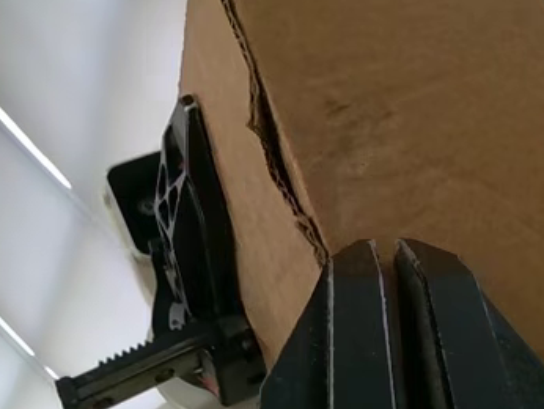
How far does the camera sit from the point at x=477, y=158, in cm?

11.3 cm

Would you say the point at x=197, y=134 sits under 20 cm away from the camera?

yes

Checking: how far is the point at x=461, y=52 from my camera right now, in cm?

12.1 cm

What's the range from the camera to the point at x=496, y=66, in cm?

12.1 cm

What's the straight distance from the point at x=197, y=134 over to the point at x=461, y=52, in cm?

6.5 cm

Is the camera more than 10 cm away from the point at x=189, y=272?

yes

